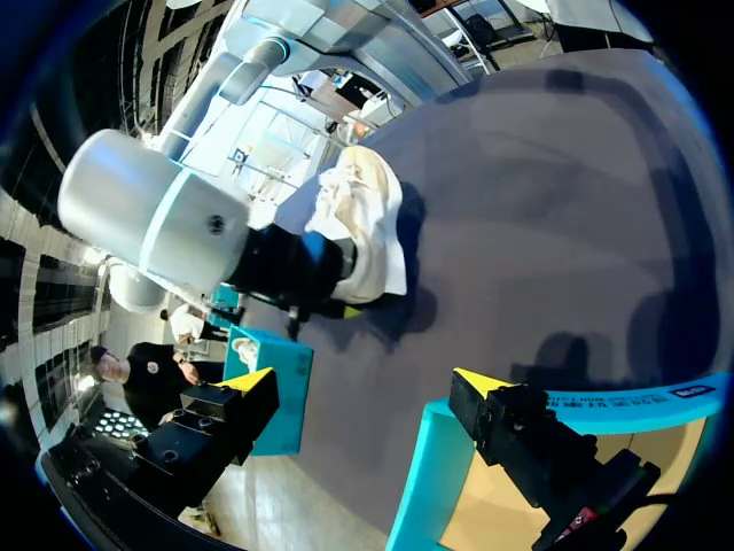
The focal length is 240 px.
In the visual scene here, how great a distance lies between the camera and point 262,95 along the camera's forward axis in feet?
5.29

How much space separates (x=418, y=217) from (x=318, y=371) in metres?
0.40

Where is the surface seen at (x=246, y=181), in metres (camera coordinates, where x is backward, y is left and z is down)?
(-3.482, 1.997, -1.669)

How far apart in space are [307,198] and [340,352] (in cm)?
63.7

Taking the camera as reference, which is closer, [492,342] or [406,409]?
[492,342]

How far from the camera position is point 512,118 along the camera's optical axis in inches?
12.08

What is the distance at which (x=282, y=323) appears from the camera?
2.434ft

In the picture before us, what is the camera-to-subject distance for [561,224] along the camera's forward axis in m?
0.23

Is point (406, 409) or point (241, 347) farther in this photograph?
point (241, 347)

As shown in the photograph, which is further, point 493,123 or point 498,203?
point 493,123

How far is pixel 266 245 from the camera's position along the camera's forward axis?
0.705 feet

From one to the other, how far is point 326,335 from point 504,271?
1.317ft

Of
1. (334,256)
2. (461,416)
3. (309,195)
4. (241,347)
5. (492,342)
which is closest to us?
(461,416)

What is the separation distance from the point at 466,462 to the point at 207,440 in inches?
11.66

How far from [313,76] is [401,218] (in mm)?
3024

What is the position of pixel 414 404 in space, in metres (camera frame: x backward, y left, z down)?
(-0.328, -0.075, 0.186)

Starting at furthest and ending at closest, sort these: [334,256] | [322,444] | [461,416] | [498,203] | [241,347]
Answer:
1. [241,347]
2. [322,444]
3. [498,203]
4. [334,256]
5. [461,416]

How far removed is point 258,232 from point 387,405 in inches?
12.79

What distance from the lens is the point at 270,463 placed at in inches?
23.71

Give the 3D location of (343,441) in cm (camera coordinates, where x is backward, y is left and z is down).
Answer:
(-40.8, 4.3, 31.9)

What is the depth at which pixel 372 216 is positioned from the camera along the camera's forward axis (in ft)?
1.10

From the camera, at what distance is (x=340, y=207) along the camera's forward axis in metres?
0.32

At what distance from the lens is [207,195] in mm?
157
